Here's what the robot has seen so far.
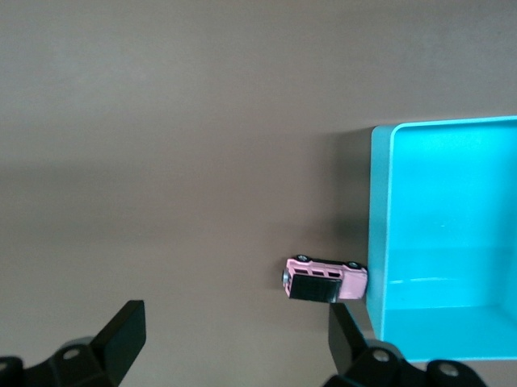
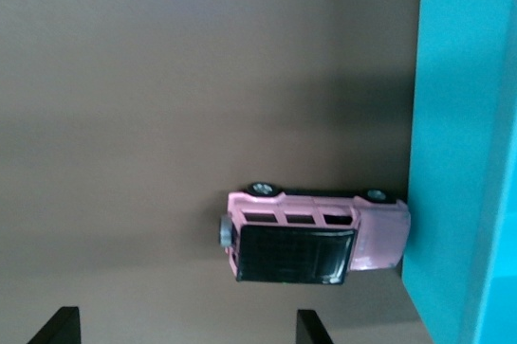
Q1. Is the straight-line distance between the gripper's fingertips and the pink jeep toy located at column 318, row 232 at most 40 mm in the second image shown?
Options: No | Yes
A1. No

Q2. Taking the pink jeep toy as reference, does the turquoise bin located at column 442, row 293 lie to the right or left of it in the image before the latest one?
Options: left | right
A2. right

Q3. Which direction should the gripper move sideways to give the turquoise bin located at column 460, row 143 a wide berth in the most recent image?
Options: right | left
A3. left

